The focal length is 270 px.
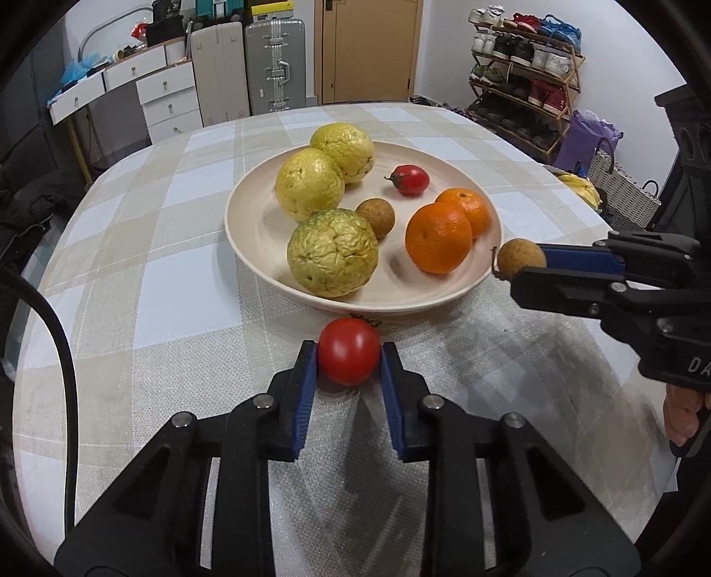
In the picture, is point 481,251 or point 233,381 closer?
point 233,381

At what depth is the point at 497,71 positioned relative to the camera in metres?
1.402

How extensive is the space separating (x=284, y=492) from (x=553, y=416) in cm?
16.8

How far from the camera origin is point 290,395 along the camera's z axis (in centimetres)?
8.4

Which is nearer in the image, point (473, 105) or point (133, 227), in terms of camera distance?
point (133, 227)

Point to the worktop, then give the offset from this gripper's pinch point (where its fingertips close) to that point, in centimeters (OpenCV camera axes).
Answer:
[155,284], offset (-16.6, -3.0, 6.3)

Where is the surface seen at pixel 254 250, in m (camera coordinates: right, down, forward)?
(-0.073, -0.022, 0.204)

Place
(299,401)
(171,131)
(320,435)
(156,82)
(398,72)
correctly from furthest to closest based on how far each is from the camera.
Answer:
(398,72)
(171,131)
(156,82)
(320,435)
(299,401)

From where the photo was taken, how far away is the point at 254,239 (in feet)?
0.711

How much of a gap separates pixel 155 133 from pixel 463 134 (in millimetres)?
2476

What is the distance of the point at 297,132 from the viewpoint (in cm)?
40.4

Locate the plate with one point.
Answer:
(249, 262)

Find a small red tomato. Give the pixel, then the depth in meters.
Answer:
(409, 179), 0.258 meters

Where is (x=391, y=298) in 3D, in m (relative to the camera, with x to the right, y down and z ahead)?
(0.030, 0.014, 0.188)

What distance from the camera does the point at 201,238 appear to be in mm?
231

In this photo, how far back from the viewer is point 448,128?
18.22 inches

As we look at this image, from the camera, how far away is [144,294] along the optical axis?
186 mm

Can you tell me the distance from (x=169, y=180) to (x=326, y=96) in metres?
3.031

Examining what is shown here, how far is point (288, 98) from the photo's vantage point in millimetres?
2030

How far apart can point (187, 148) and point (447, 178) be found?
0.427m
